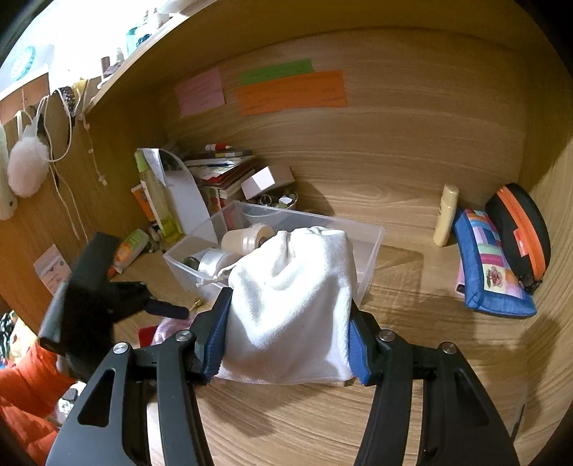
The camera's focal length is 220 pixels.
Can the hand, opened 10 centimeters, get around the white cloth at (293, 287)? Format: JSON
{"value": true}
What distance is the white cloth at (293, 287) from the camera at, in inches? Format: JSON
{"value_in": 4.0}
